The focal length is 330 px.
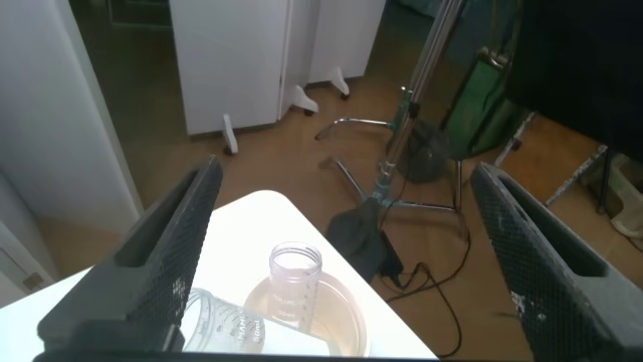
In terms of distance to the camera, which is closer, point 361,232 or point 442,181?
point 361,232

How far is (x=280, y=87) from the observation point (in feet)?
4.588

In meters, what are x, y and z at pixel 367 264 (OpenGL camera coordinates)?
(0.148, -0.247, -1.003)

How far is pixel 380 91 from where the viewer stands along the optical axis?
6.491 ft

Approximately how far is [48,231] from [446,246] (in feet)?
4.513

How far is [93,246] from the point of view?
1022mm

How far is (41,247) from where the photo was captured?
0.914 meters

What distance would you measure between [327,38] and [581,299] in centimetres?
177.3

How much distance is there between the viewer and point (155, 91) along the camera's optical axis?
5.338ft

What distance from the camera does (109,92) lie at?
1557 millimetres

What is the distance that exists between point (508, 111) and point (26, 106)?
5.581 ft

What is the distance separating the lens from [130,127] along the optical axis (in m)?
1.427

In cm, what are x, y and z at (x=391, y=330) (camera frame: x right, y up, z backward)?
(6.1, -12.4, -27.5)

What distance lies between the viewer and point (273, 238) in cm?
32.0

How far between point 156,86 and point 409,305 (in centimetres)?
155.3

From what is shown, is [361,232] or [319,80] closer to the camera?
[361,232]

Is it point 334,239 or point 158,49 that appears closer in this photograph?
point 334,239
